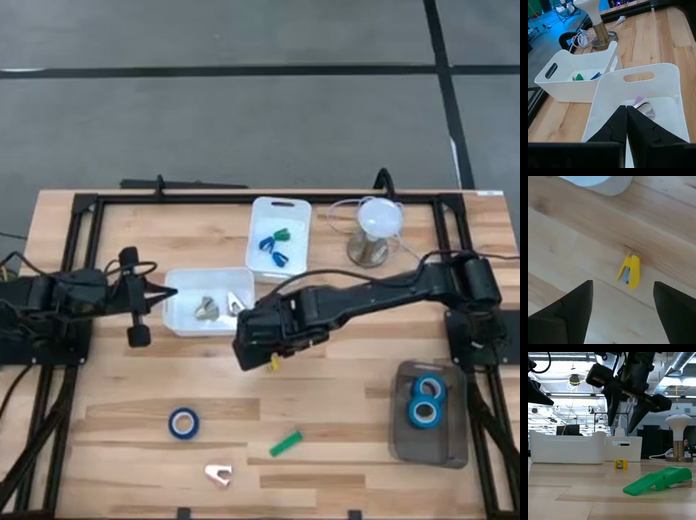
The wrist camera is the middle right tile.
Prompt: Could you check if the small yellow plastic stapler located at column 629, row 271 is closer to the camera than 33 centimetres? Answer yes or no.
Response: yes

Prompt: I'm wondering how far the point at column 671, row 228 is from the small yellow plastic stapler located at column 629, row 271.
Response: 66 millimetres

